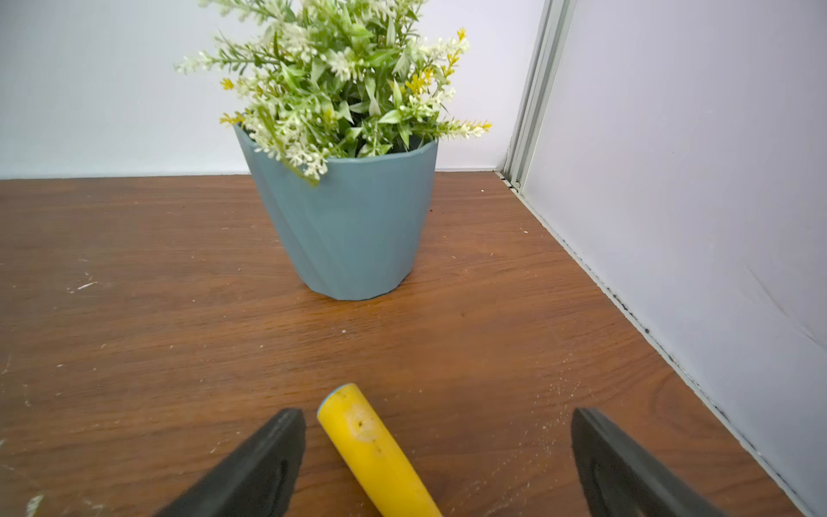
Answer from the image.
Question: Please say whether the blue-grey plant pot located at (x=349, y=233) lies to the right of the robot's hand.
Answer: nope

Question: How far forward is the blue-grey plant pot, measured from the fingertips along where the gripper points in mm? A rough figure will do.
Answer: 117 mm along the approach axis.

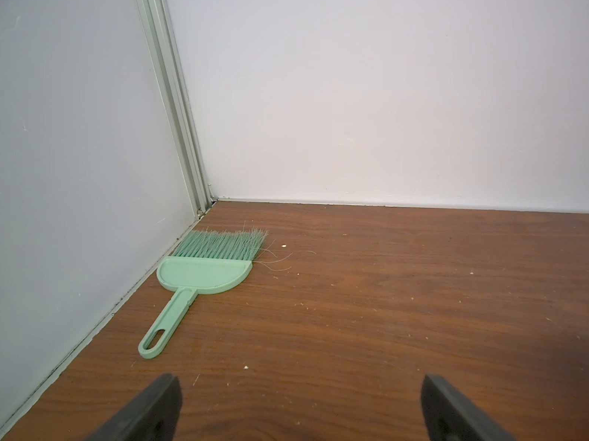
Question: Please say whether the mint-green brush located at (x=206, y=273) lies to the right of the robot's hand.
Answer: nope

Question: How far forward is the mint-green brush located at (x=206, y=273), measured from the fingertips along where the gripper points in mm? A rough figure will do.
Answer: 203 mm along the approach axis.

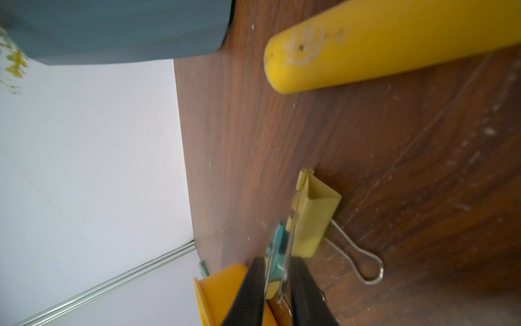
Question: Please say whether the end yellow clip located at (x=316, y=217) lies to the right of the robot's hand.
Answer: yep

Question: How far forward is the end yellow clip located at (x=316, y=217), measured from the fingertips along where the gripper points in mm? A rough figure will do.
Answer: 16 mm along the approach axis.

